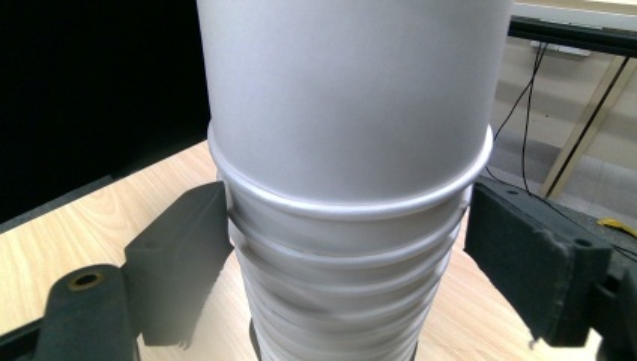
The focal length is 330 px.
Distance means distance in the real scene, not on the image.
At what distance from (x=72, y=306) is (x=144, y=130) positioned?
36.73 inches

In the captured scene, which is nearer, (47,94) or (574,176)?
(47,94)

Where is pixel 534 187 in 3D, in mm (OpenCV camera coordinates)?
(914, 30, 1371)

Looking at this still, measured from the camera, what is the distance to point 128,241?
0.417 metres

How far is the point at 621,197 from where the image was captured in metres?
1.329

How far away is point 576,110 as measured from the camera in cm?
114.3

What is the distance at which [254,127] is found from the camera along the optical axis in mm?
61

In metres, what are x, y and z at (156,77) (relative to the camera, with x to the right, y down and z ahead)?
(-0.417, -0.266, 0.843)

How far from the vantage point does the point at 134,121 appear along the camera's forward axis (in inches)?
33.16

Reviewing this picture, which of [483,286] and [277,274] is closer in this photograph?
[277,274]

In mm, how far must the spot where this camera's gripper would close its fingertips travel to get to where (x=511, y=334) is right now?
306

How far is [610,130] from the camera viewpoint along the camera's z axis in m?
1.104

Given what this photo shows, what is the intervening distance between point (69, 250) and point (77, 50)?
1.678 ft

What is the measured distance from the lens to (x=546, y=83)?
1.152 m

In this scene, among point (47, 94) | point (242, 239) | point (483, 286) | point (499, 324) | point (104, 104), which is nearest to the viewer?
point (242, 239)

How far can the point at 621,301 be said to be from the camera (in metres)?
0.061

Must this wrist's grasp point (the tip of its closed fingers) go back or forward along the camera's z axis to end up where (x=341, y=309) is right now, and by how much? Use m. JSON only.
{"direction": "back", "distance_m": 0.029}

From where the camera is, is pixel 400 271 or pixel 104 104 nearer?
pixel 400 271

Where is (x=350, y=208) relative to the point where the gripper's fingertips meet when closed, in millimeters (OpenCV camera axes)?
(-3, -1, -50)

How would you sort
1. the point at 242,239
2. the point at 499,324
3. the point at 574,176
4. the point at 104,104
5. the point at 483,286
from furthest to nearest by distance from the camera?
the point at 574,176, the point at 104,104, the point at 483,286, the point at 499,324, the point at 242,239

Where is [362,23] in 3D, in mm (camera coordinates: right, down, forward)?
(6, -22, 47)

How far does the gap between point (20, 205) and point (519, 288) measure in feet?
3.207

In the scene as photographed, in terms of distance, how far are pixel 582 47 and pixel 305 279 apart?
0.976 metres

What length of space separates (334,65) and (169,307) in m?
0.057

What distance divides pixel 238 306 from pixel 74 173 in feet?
2.267

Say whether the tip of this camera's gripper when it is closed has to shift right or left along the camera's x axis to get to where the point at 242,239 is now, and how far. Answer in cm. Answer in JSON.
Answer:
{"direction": "left", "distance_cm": 2.8}

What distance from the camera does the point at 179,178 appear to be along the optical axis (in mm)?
512
